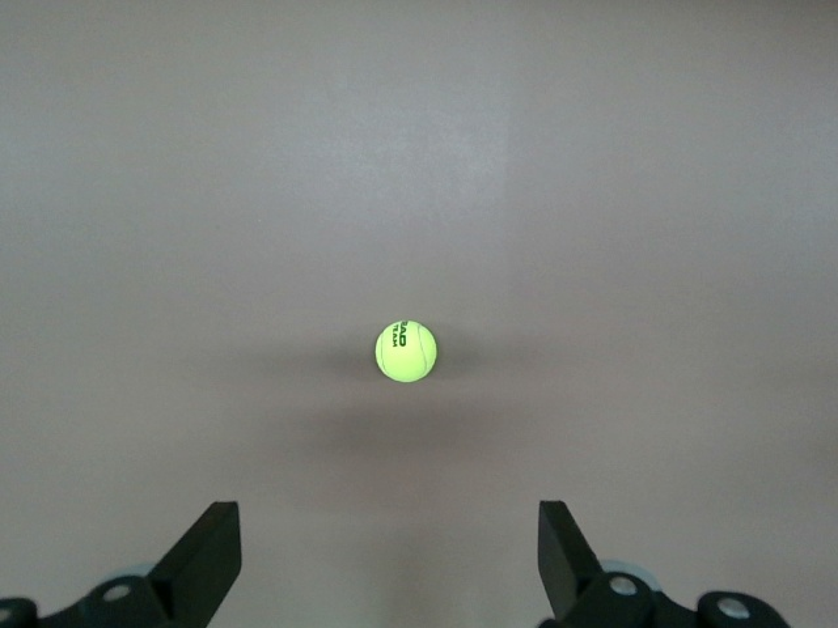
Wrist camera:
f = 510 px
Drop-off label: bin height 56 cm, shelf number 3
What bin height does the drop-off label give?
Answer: 56 cm
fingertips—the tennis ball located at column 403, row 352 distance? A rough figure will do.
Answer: 348 millimeters
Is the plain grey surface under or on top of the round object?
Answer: Under
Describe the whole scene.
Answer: A bright yellow-green tennis ball with dark lettering sits alone near the middle of a plain grey surface. Two black gripper fingers reach in from the bottom left and bottom right of the view.
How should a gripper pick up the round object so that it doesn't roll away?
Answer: Grip gently from both sides
